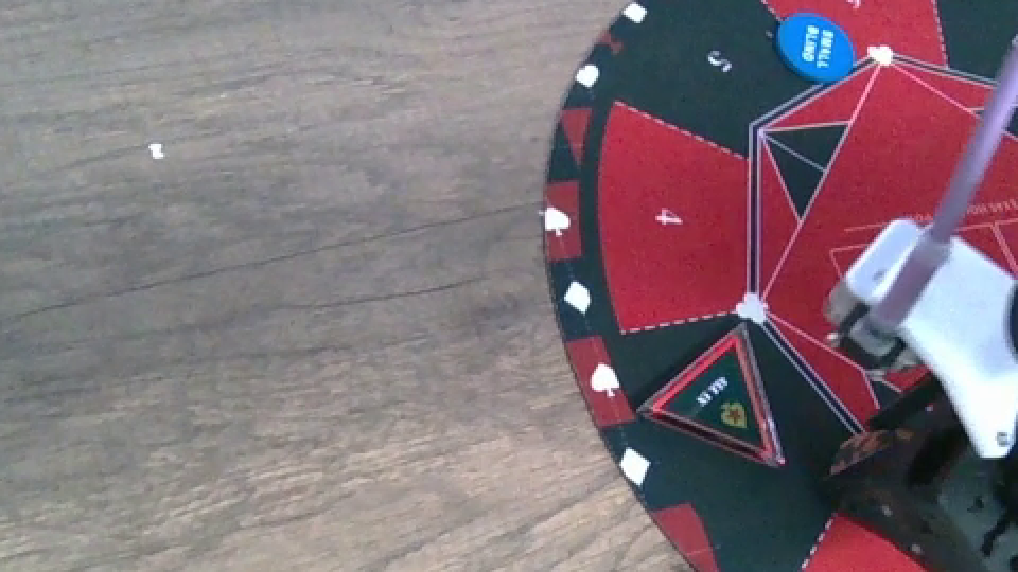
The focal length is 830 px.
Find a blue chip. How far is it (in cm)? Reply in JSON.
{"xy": [811, 43], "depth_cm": 48.3}
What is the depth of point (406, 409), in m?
0.353
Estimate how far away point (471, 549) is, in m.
0.338
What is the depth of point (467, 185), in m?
0.401
